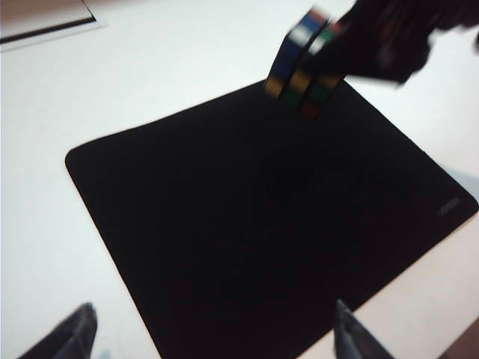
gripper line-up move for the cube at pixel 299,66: 51 millimetres right; 26 millimetres up
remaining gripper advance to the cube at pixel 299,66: 222 millimetres
